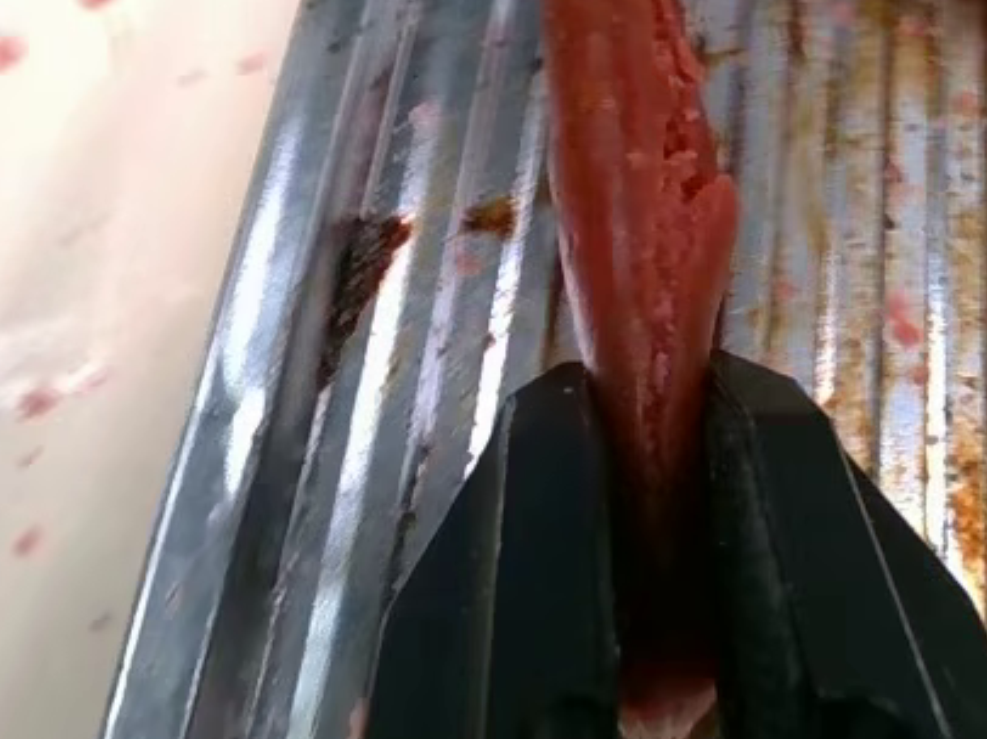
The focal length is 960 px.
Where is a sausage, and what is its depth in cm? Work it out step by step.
Pixel: (643, 193)
Endpoints: (564, 264), (733, 240)
Size in pixels = sqrt((733 - 564)^2 + (264 - 240)^2) = 171 px
True size ≈ 1.7 cm
Depth = focal length * true size / size in pixels = 960 * 1.7 / 171 = 9.5 cm
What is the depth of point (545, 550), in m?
0.065
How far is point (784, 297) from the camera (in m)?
0.113
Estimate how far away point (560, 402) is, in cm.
8.4
